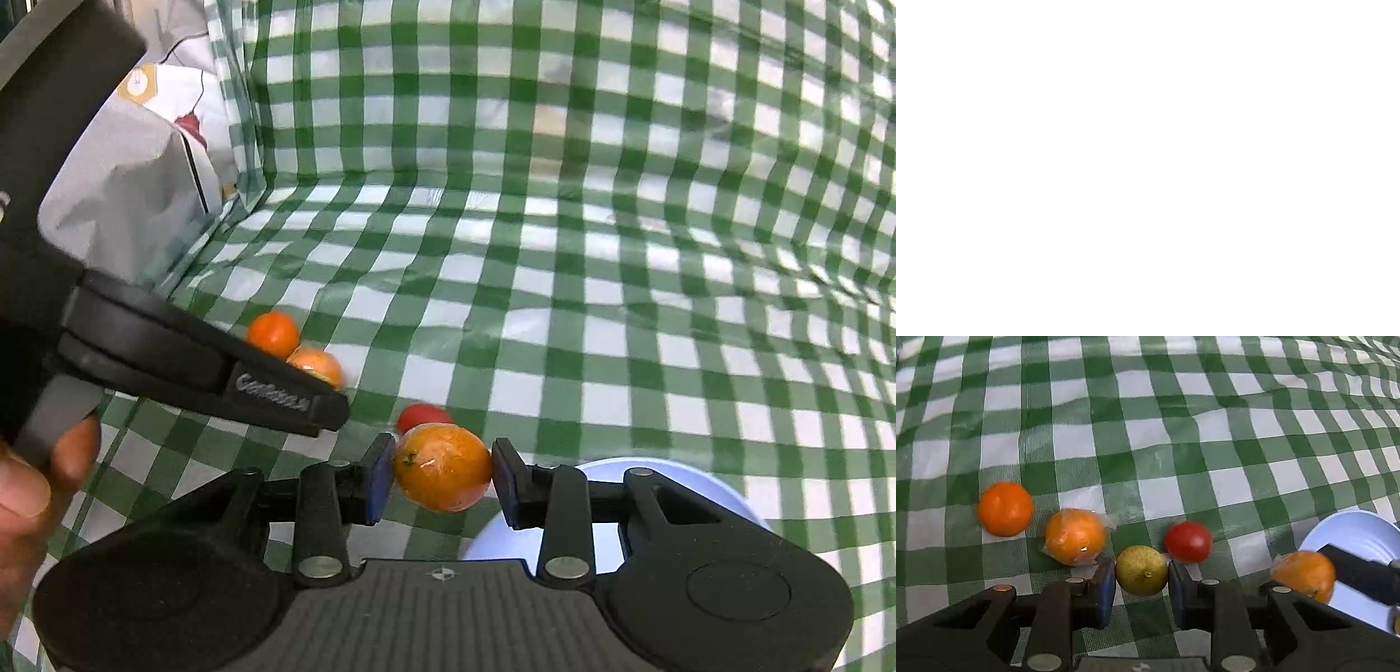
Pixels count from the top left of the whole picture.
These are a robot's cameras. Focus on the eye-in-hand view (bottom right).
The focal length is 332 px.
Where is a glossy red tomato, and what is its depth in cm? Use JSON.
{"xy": [1188, 541], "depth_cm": 22.9}
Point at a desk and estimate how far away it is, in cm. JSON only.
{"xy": [1153, 390], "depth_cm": 30.1}
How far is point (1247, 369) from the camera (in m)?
0.341
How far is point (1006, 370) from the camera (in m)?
0.287
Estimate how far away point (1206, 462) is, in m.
0.276
